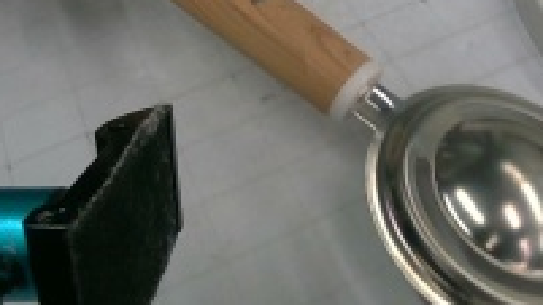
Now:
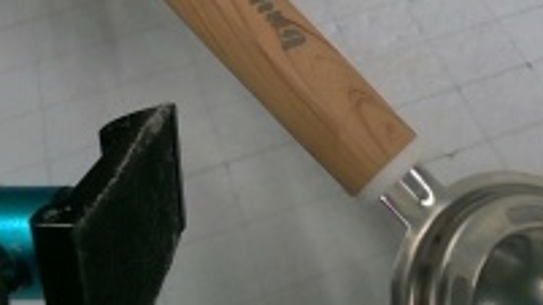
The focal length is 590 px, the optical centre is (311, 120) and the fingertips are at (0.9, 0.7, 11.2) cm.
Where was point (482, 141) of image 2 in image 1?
[385, 62]
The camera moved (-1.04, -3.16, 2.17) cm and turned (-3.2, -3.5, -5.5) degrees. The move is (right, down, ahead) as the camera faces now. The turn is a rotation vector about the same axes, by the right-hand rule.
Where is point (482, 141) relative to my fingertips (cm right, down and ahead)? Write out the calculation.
In image 1: (385, 62)
Lens distortion: small
Without the rotation = (385, 62) rotated by (3.2, 3.5, 5.5) degrees = (429, 37)
Disparity in y = 37 - 141 = -104 px
Pixels from centre = 37 - 120 = -83 px
Depth = (focal length × move down - pixels from centre × move ahead) / disparity = (590 × (-3.16) - (-83) × 2.17) / (-104) = (-1864.4 - (-180.11)) / (-104) = -1684.29 / (-104) = 16.2 cm
Right of the camera = (x - centre x) × depth / focal length = (482 - 311) × 16.2 / 590 = 4.7 cm
Down from the camera = (y - centre y) × depth / focal length = (141 - 120) × 16.2 / 590 = 0.6 cm
From the fingertips = (right, down, depth) - fingertips = (4.7, 0.6, 16.2) - (0.9, 0.7, 11.2) = (3.8, -0.1, 5.0) cm
Is that point where the fingertips would close? no
